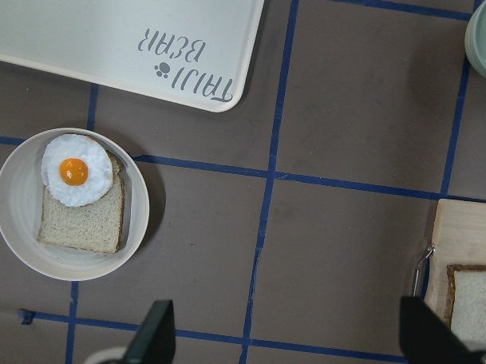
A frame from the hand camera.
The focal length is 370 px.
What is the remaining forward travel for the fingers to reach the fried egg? 31.0 cm
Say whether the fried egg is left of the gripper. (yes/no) Yes
